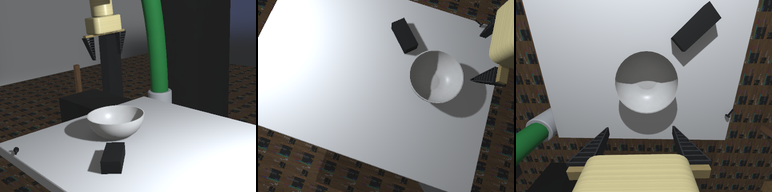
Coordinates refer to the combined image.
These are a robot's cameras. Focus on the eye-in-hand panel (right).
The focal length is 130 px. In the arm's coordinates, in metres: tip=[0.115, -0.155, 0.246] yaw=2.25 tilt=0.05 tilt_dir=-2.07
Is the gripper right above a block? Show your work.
Block: pixel (696, 27)
Going straight down, the gripper lands at: (644, 87)
Offset right in the picture ≈ 0.127 m
Offset up in the picture ≈ 0.152 m
Picture right, in the arm's axes = (cos(yaw), sin(yaw)) = (cos(2.25), sin(2.25)) = (-0.628, 0.778)
Picture up, in the arm's axes = (-sin(yaw), cos(yaw)) = (-0.778, -0.628)
Move = offset right · picture right + offset up · picture up = 0.127 · (-0.628, 0.778) + 0.152 · (-0.778, -0.628) = (-0.198, 0.003) m
New position = tip + move = (0.115, -0.155) + (-0.198, 0.003) = (-0.083, -0.152) m
Length of the move = √((-0.198)² + 0.003²) = 0.198 m
Lined up (within 0.02 m)? 0.198 ≥ 0.02, so no
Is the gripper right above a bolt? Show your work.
Bolt: pixel (729, 113)
Going straight down, the gripper lands at: (644, 87)
Offset right in the picture ≈ 0.258 m
Offset up in the picture ≈ -0.089 m
Picture right, in the arm's axes = (cos(yaw), sin(yaw)) = (cos(2.25), sin(2.25)) = (-0.628, 0.778)
Picture up, in the arm's axes = (-sin(yaw), cos(yaw)) = (-0.778, -0.628)
Move = offset right · picture right + offset up · picture up = 0.258 · (-0.628, 0.778) + (-0.089) · (-0.778, -0.628) = (-0.093, 0.257) m
New position = tip + move = (0.115, -0.155) + (-0.093, 0.257) = (0.022, 0.102) m
Length of the move = √((-0.093)² + 0.257²) = 0.273 m
Lined up (within 0.02 m)? 0.273 ≥ 0.02, so no
